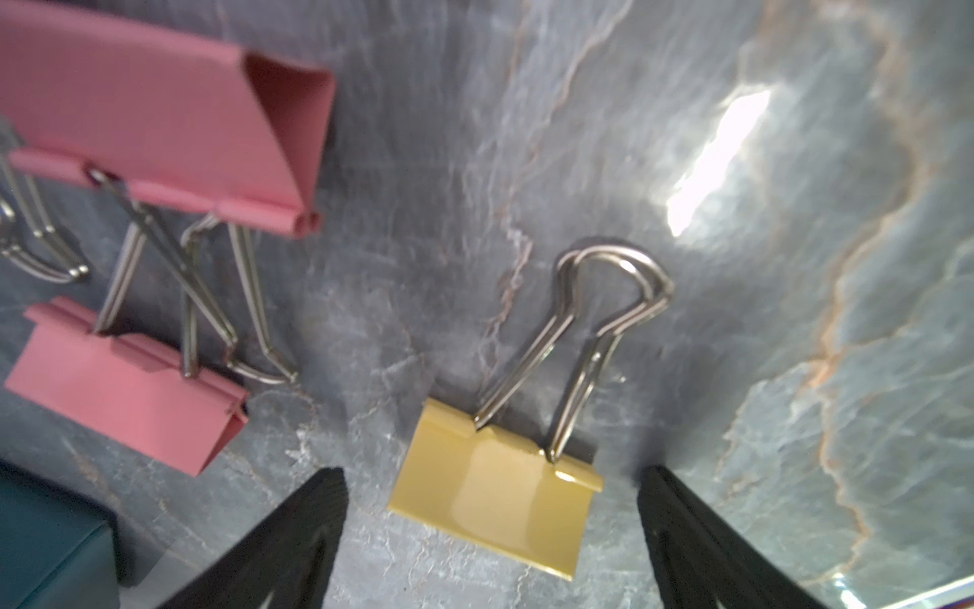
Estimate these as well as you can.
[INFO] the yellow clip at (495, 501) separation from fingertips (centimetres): 0.9
